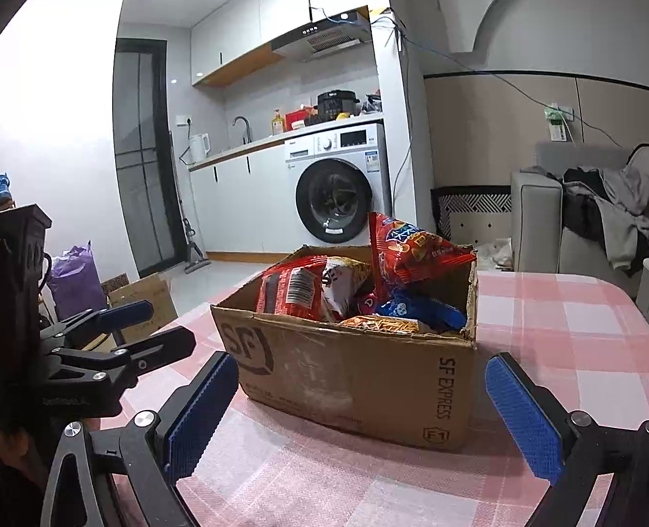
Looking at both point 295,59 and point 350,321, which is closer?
point 350,321

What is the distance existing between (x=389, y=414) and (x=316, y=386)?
0.056 m

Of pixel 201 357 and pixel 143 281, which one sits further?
pixel 143 281

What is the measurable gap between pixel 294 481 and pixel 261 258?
226.8cm

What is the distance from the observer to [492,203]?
1.871m

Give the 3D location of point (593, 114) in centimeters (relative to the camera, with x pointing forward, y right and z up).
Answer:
(127.5, 184.4, 109.7)

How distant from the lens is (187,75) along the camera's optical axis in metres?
2.284

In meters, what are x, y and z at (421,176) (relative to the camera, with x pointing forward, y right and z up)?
(1.738, 0.589, 0.543)

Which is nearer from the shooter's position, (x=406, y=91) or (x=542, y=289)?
(x=542, y=289)

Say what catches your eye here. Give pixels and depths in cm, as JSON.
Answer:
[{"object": "box", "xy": [348, 374], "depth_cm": 18.3}, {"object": "taller red bag", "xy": [412, 247], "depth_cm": 23.7}]

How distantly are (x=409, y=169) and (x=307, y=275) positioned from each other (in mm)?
1489

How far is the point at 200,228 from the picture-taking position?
268.4 centimetres

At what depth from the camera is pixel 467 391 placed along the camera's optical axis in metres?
0.146

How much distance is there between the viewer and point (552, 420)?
54 mm

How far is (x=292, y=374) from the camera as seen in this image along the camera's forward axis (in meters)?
0.213

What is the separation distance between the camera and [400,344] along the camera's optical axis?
15.5 cm

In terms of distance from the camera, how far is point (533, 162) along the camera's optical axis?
1643 mm

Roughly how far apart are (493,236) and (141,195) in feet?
9.347
